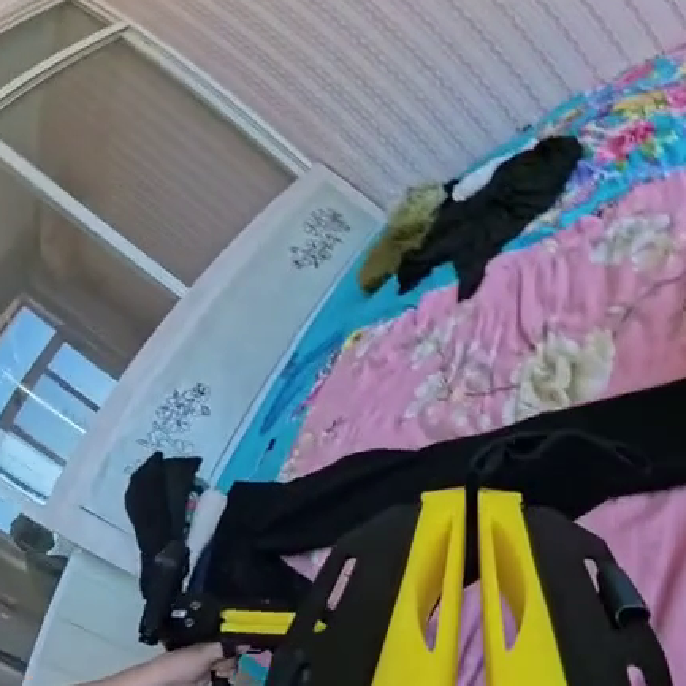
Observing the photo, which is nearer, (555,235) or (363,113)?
(555,235)

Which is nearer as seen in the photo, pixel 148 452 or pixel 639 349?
pixel 639 349

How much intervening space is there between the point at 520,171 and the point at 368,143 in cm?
121.6

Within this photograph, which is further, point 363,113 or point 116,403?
point 363,113

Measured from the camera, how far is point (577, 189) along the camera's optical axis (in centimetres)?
87.6

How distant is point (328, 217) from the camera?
2.139m

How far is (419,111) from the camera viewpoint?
6.194 ft

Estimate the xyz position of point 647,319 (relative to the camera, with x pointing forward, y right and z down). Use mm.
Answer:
(433, 334, -48)

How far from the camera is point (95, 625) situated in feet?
4.157

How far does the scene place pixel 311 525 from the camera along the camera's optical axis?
72.8cm

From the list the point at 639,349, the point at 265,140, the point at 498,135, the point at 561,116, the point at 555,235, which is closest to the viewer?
the point at 639,349

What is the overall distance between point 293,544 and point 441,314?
526 millimetres

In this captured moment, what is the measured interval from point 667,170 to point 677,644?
2.492 feet

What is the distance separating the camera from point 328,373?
1.358 metres

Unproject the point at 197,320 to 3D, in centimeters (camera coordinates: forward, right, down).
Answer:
(171.3, -54.8, -10.2)

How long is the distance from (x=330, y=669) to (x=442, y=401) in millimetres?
650

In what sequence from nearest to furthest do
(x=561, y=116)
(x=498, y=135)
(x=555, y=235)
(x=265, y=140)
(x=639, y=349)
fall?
(x=639, y=349)
(x=555, y=235)
(x=561, y=116)
(x=498, y=135)
(x=265, y=140)

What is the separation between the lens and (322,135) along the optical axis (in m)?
2.161

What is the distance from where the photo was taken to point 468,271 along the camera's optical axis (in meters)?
0.943

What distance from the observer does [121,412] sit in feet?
4.837

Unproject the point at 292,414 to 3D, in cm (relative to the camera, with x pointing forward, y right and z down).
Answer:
(138.7, -15.9, 21.2)

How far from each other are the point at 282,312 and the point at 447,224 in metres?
0.834

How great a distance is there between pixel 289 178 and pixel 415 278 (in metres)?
1.333
